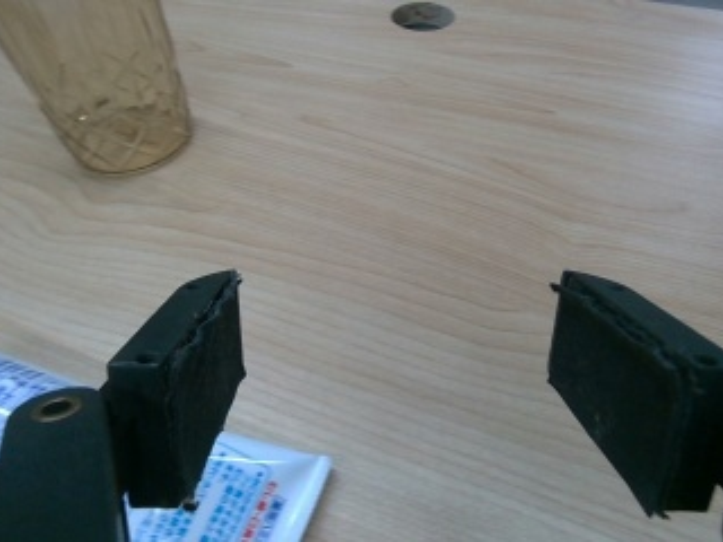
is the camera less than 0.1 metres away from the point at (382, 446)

No

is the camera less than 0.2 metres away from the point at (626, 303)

Yes

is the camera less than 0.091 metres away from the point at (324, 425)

No

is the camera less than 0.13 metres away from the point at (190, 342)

Yes

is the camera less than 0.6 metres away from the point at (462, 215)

Yes

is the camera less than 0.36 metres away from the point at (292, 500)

Yes

